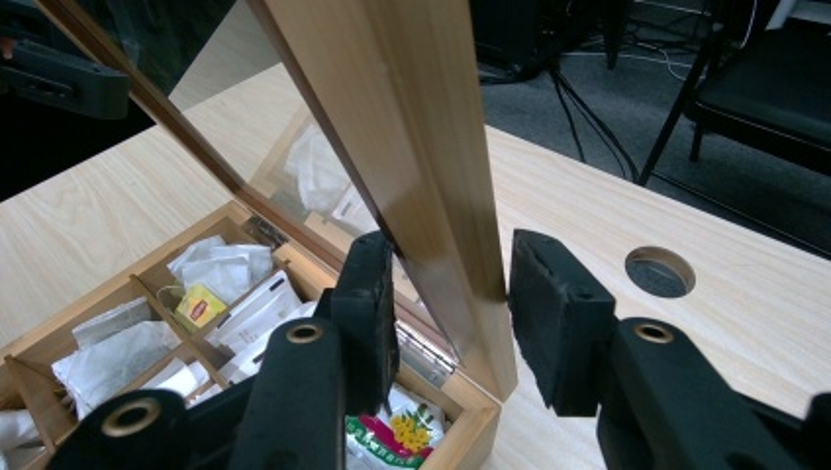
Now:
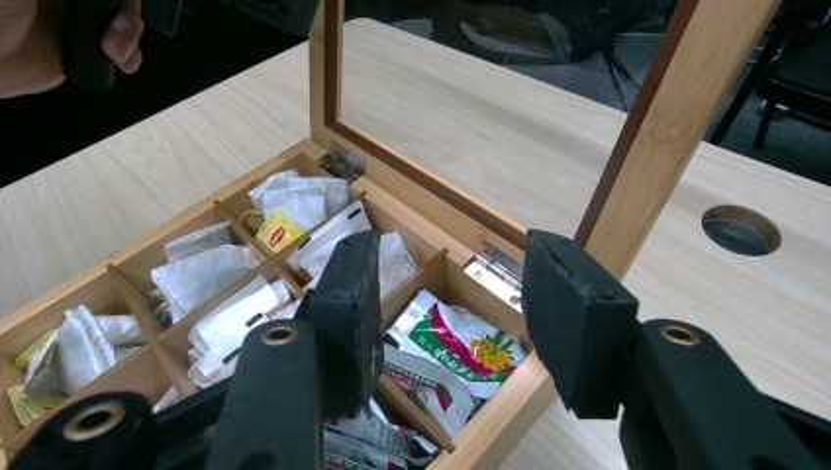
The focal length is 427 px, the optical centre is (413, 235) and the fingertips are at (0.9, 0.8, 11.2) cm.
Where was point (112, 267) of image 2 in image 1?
[11, 358]
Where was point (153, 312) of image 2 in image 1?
[61, 402]
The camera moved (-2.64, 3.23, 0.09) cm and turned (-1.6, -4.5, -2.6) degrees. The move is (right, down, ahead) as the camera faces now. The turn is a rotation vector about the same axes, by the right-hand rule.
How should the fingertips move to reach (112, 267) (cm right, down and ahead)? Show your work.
Match in image 1: (11, 358)
Lens distortion: small
With the camera's turn undone = (11, 358) rotated by (1.6, 4.5, 2.6) degrees = (68, 321)
Disparity in y = 321 - 267 = 54 px
Pixels from centre = 321 - 235 = 86 px
Depth = (focal length × move down - pixels from centre × move ahead) / disparity = (427 × 3.23 - 86 × 0.09) / 54 = (1379.21 - 7.74) / 54 = 1371.47 / 54 = 25.4 cm
Right of the camera ≈ -18.1 cm
Down from the camera ≈ 1.9 cm
From the fingertips = (right, down, depth) - fingertips = (-18.1, 1.9, 25.4) - (0.9, 0.8, 11.2) = (-19.0, 1.1, 14.2) cm
Between the fingers? no
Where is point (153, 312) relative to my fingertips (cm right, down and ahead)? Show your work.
Match in image 1: (61, 402)
Lens distortion: small
With the camera's turn undone = (61, 402) rotated by (1.6, 4.5, 2.6) degrees = (111, 365)
Disparity in y = 365 - 312 = 53 px
Pixels from centre = 365 - 235 = 130 px
Depth = (focal length × move down - pixels from centre × move ahead) / disparity = (427 × 3.23 - 130 × 0.09) / 53 = (1379.21 - 11.7) / 53 = 1367.51 / 53 = 25.8 cm
Right of the camera ≈ -15.9 cm
Down from the camera ≈ 4.7 cm
From the fingertips = (right, down, depth) - fingertips = (-15.9, 4.7, 25.8) - (0.9, 0.8, 11.2) = (-16.8, 3.9, 14.6) cm
Between the fingers? no
